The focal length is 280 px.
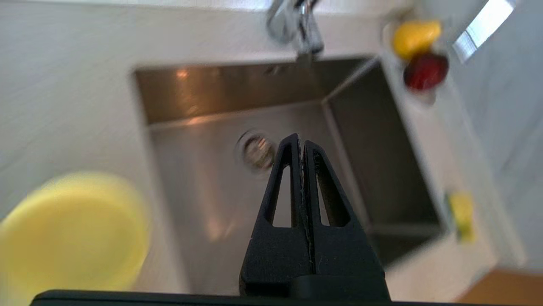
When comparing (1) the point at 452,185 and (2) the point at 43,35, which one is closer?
(2) the point at 43,35

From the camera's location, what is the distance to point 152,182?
0.988ft

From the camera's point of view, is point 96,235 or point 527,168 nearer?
point 96,235

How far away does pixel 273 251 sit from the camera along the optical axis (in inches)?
3.12

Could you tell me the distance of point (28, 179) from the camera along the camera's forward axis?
254 mm

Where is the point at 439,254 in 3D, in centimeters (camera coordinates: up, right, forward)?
(-17.6, 30.5, 49.9)

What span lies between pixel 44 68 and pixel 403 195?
0.633 metres

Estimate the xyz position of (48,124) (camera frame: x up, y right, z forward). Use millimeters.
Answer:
(33, -219, 269)

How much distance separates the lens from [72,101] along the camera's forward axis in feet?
0.931

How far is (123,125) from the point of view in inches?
11.90

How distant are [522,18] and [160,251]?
67.6cm

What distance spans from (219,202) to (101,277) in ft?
0.994

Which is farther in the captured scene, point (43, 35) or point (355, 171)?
point (355, 171)

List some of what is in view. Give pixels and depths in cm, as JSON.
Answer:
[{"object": "yellow bowl", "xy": [72, 234], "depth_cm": 25.5}]

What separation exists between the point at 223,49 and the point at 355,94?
0.369m

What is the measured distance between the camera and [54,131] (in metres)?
0.270

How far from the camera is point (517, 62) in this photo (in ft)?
1.625

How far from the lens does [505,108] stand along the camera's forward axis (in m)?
0.522
